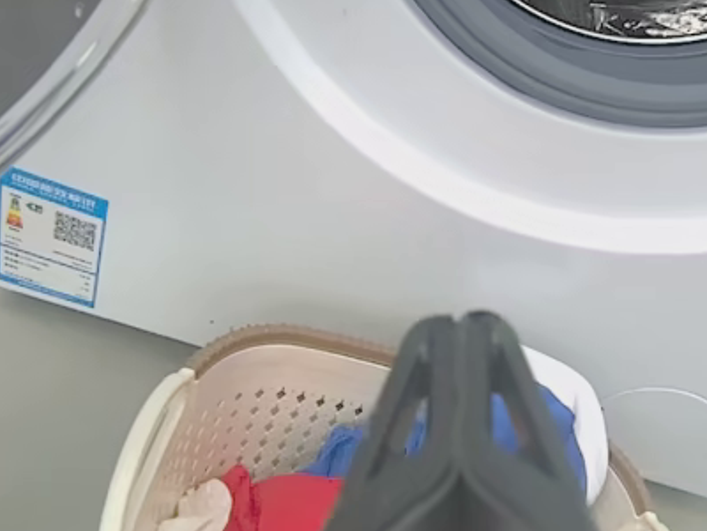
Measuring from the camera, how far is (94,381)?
65.2 centimetres

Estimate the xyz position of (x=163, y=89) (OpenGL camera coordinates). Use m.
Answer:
(-0.104, 0.097, -0.508)

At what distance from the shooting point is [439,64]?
484 millimetres

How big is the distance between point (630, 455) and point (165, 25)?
0.455 m

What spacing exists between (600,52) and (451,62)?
84mm

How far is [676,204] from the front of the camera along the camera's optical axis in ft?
1.680

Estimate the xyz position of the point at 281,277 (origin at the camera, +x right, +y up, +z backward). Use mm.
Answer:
(-46, -8, -592)

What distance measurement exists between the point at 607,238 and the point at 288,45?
21.9 cm

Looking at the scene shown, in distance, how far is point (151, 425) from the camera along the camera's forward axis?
441mm

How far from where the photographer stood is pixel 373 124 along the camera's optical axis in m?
0.514

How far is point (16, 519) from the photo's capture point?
57.0 cm

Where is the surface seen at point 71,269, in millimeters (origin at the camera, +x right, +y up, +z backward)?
(-188, -4, -627)

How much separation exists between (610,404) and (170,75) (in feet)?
1.228

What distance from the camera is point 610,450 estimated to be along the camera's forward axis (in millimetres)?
531

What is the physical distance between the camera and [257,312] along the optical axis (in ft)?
2.038

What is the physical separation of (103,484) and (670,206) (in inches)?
15.98

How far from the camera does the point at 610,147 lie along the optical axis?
49.6 centimetres

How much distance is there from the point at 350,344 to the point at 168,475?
12.6 centimetres
